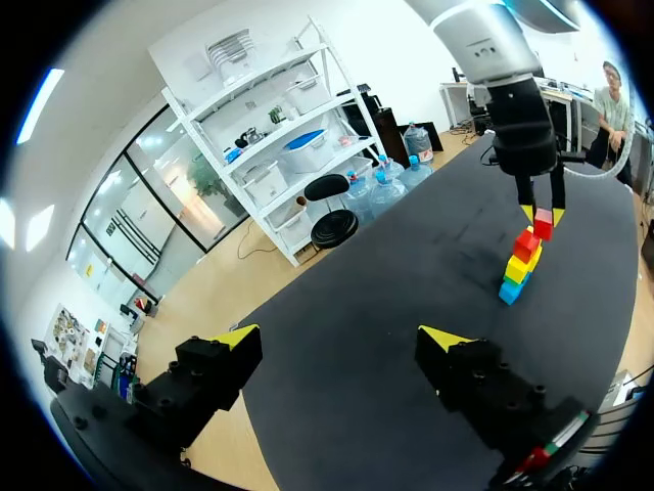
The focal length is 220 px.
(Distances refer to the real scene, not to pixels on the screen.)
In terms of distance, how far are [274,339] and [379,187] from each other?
1.173m

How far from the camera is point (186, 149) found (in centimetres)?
212.0

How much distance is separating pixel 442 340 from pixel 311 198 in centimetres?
136.8

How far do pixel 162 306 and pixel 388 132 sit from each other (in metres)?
4.096

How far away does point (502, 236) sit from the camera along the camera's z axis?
0.346 m

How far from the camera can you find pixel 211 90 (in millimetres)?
1127

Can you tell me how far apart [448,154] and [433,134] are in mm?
277

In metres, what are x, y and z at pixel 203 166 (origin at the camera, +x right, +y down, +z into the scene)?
(-1.841, -1.157, 2.395)

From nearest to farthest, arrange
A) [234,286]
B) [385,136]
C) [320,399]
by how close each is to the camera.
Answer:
[320,399]
[385,136]
[234,286]

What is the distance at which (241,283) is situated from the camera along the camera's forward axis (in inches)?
79.48

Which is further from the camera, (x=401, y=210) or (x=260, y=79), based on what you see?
(x=260, y=79)

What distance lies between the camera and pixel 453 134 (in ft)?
7.325

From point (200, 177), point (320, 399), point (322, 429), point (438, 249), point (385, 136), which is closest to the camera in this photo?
point (322, 429)

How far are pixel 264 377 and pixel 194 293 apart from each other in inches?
105.17

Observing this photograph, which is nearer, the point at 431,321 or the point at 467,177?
the point at 431,321

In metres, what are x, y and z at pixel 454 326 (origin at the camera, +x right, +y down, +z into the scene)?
(0.187, 0.123, 0.292)

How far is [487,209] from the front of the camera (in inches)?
16.07

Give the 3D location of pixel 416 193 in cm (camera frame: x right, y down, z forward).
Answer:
(22.0, -15.6, 55.7)

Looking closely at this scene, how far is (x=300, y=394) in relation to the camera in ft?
1.052

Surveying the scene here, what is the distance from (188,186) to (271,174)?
200.4cm

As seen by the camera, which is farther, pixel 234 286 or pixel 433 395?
pixel 234 286

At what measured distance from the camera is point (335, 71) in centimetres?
154.2

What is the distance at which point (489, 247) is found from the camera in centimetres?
34.9
